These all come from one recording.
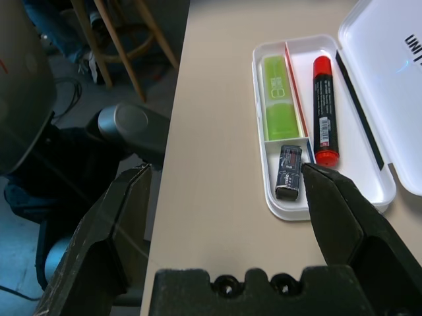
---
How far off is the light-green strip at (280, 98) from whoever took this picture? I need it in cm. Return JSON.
{"estimate_cm": 23.6}

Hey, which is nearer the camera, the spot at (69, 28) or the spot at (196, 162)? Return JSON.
{"estimate": "spot at (196, 162)"}

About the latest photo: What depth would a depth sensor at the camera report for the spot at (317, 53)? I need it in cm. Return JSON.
{"estimate_cm": 27.1}

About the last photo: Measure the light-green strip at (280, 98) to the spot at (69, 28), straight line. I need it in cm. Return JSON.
{"estimate_cm": 166.9}

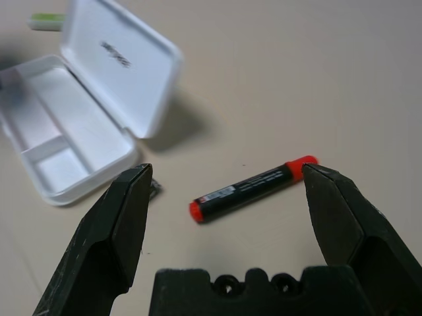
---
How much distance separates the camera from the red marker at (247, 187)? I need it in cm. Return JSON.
{"estimate_cm": 20.8}

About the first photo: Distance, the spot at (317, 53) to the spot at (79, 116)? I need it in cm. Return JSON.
{"estimate_cm": 154.0}

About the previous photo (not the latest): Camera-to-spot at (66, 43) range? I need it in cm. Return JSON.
{"estimate_cm": 148.8}

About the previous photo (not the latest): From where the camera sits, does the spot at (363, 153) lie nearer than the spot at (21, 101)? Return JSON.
{"estimate": true}

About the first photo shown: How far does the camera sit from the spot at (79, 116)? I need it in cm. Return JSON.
{"estimate_cm": 153.3}

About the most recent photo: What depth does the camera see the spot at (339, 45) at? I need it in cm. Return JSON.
{"estimate_cm": 37.3}

